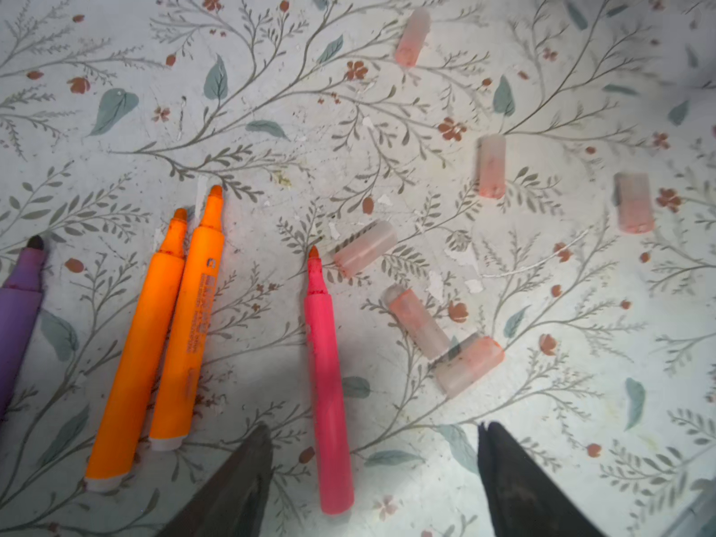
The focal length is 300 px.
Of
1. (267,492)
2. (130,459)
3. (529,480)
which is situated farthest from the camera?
(130,459)

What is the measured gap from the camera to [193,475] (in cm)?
14.7

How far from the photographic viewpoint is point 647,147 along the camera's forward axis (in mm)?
209

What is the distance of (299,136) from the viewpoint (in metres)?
0.192

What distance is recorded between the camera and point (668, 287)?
0.604ft

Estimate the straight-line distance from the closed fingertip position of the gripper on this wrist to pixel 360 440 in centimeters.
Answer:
6.8

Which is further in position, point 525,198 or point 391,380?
point 525,198

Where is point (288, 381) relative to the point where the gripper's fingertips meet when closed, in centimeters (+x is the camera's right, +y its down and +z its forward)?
(-4.1, 0.4, 6.5)

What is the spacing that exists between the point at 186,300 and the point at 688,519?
11.34 inches

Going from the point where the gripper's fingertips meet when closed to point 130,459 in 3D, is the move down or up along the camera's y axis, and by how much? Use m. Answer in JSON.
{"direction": "down", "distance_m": 0.029}

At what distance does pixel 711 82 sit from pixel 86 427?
0.474 metres

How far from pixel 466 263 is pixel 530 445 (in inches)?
3.90

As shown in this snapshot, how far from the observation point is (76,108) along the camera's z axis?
7.34 inches

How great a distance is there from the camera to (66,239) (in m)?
0.169

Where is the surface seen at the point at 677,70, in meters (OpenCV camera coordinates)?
(0.261, -0.151, 0.228)

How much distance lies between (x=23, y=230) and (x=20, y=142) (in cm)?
4.9

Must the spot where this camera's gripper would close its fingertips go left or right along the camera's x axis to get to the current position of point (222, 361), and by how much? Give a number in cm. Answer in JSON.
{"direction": "left", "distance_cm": 7.4}

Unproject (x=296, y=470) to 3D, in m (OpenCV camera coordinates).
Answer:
(-0.029, 0.092, 0.150)

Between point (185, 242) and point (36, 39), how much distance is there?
154 mm

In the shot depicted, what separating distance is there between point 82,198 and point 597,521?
320mm

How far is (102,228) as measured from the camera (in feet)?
0.562

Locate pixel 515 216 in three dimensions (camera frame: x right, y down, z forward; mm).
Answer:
(103, -31, 189)

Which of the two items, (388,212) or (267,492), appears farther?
(388,212)

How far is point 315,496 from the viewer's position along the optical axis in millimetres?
148

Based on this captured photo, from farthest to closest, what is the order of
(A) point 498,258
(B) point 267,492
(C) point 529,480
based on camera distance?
(A) point 498,258 > (B) point 267,492 > (C) point 529,480

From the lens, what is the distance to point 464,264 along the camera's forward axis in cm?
18.0
